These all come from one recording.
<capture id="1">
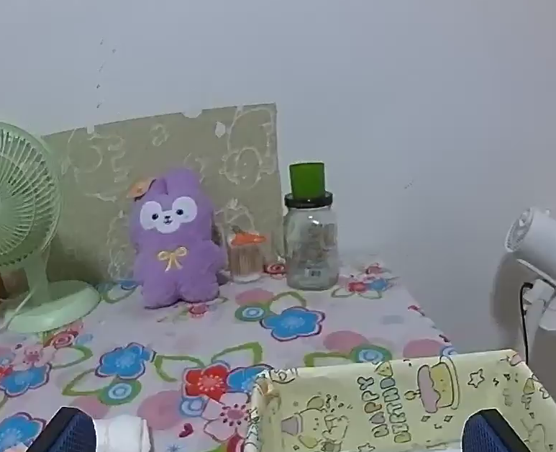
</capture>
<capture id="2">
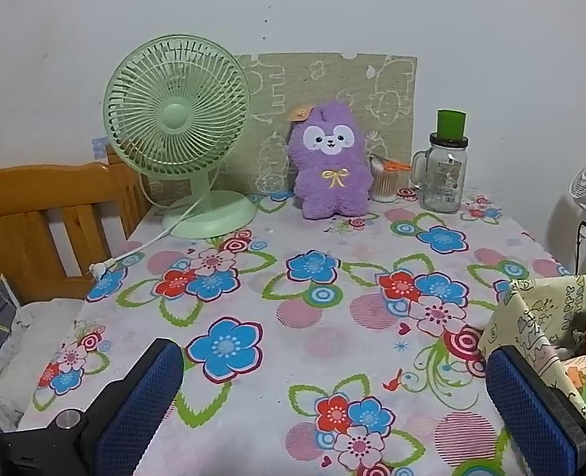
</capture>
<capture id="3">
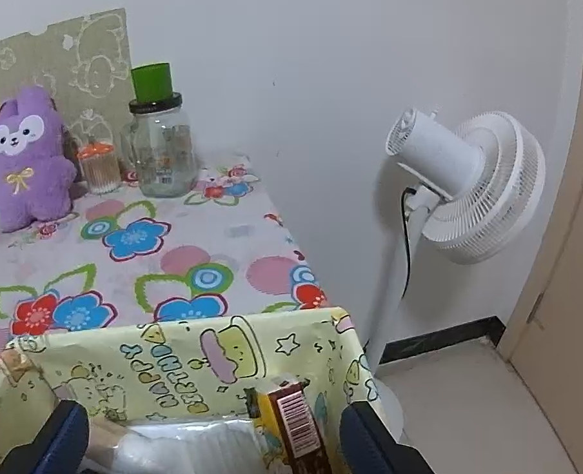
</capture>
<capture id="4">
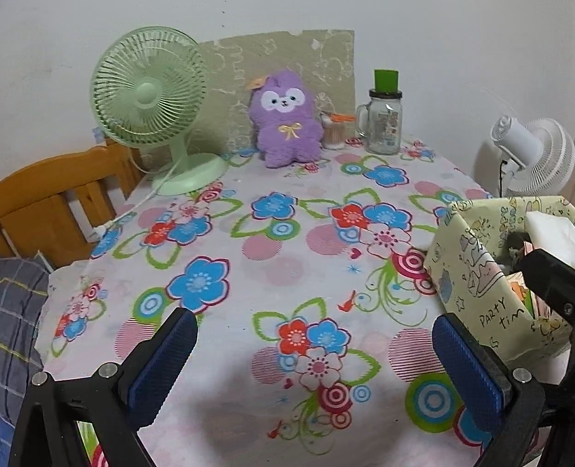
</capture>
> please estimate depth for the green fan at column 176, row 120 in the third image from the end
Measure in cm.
Approximately 45.9 centimeters.
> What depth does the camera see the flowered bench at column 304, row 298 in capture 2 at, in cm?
Approximately 44.0 centimeters.
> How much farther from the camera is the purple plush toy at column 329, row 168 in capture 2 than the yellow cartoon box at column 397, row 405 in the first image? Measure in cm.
32.1 centimeters.
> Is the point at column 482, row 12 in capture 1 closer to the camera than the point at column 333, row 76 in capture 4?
No.
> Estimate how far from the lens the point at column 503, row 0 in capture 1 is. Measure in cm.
Approximately 70.9 centimeters.
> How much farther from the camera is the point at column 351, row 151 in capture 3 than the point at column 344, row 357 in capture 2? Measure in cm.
40.5 centimeters.
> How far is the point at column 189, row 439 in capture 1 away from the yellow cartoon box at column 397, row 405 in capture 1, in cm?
Approximately 19.1 centimeters.
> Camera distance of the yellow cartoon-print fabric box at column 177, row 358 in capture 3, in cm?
Approximately 20.2 centimeters.
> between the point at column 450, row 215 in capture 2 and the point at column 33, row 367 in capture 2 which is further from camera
The point at column 450, row 215 in capture 2.
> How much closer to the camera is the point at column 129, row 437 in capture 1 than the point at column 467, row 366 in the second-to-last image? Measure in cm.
86.3 centimeters.
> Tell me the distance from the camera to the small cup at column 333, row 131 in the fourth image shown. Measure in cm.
Approximately 59.7 centimeters.
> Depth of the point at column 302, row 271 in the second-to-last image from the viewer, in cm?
Approximately 40.1 centimeters.
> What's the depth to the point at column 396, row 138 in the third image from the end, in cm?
Approximately 71.5 centimeters.
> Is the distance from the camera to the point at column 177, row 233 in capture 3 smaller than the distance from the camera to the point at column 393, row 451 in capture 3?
No.
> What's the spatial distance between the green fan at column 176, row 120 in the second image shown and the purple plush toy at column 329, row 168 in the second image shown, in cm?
Approximately 27.0 centimeters.
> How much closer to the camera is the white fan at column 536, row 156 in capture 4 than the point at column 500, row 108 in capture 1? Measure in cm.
21.9 centimeters.
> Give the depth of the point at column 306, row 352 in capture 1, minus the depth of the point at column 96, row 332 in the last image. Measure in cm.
21.9 centimeters.
